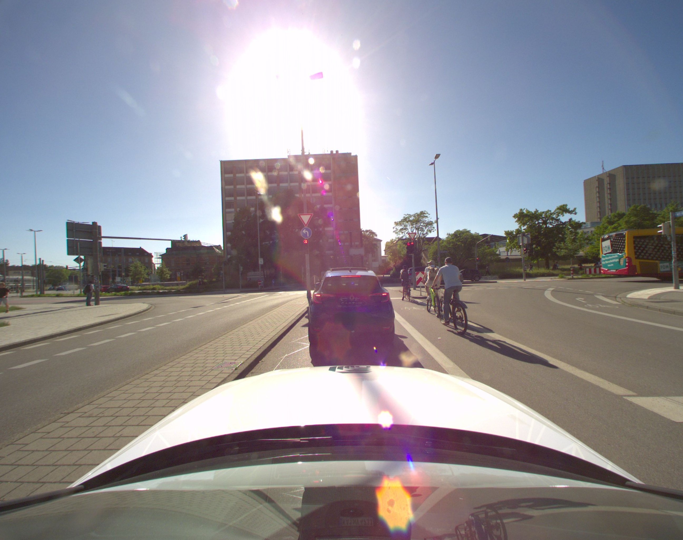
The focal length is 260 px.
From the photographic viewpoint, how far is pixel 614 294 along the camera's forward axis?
464 inches

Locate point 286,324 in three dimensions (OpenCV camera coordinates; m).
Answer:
(-1.59, 1.47, 6.85)

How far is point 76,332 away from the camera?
826cm

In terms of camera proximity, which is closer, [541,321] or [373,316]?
[373,316]

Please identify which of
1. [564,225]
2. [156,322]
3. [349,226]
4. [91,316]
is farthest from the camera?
[349,226]

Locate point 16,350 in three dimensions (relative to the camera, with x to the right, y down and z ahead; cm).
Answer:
(-798, 196, 619)

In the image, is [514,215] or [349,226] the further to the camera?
[349,226]

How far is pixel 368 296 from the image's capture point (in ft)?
16.4

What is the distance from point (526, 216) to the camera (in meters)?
44.8

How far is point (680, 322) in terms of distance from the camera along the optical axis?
21.7 ft

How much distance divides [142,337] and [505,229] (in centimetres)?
5489

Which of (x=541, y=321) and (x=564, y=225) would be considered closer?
(x=541, y=321)

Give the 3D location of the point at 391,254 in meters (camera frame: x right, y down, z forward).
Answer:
(13.79, -4.14, 77.15)

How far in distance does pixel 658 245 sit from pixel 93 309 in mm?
34155

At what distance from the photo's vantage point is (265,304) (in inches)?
498

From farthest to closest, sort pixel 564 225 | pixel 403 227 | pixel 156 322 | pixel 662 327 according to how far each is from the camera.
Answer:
pixel 403 227 > pixel 564 225 > pixel 156 322 > pixel 662 327

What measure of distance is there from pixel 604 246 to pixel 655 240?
3491 mm

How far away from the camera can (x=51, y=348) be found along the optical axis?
602cm

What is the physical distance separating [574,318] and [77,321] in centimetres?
1783

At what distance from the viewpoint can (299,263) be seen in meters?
51.4

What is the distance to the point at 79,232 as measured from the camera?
18.7 meters

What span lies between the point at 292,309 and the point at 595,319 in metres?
9.29

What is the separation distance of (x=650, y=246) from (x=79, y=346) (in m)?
26.8
